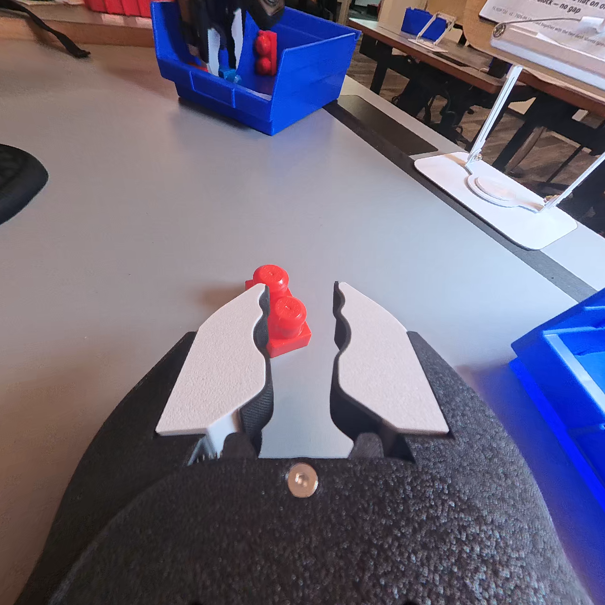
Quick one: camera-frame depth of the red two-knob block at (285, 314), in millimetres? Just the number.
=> 169
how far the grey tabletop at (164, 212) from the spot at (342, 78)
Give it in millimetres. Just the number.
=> 484
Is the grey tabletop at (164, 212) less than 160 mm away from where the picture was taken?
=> no
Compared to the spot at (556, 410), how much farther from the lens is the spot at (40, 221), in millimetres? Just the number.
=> 59
